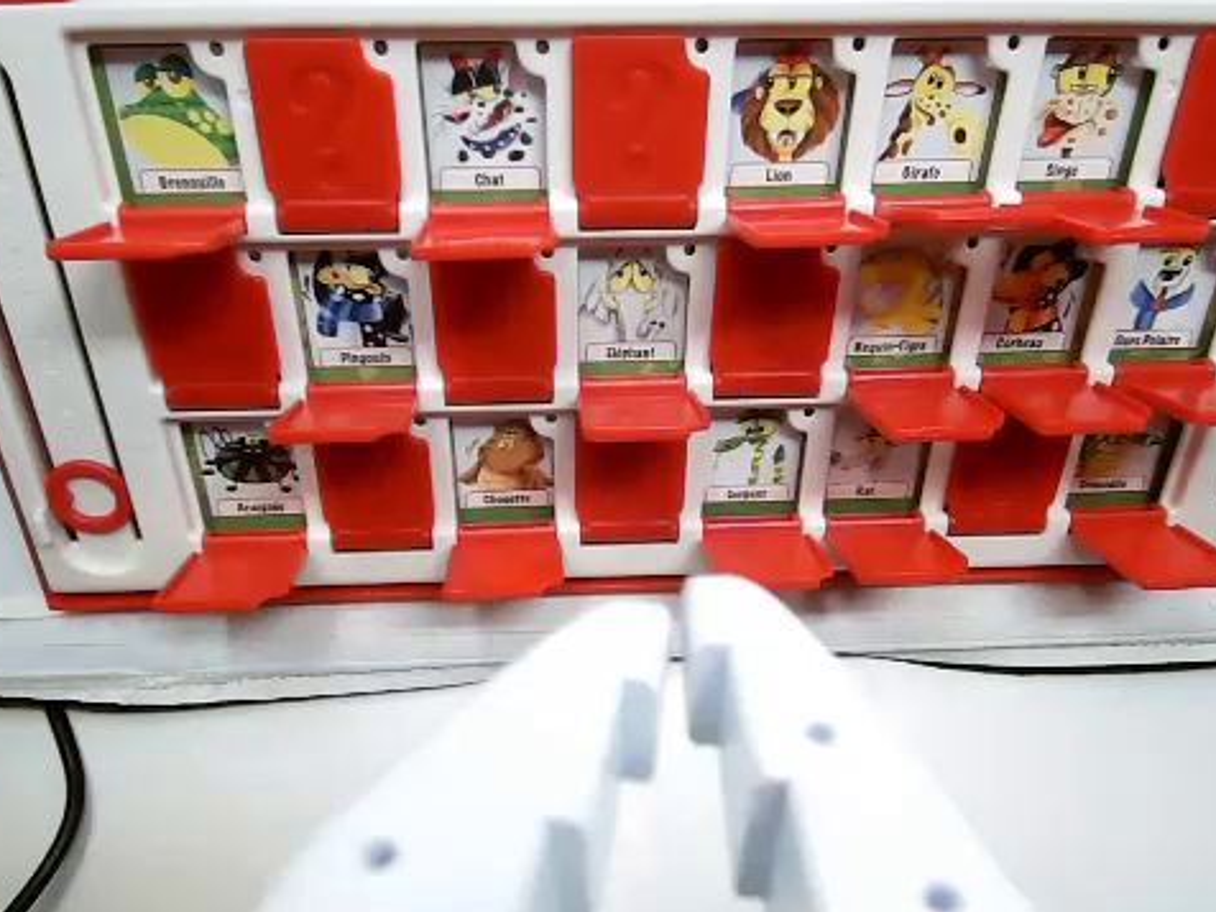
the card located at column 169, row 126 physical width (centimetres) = 2.5
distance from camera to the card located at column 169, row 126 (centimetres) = 18.2
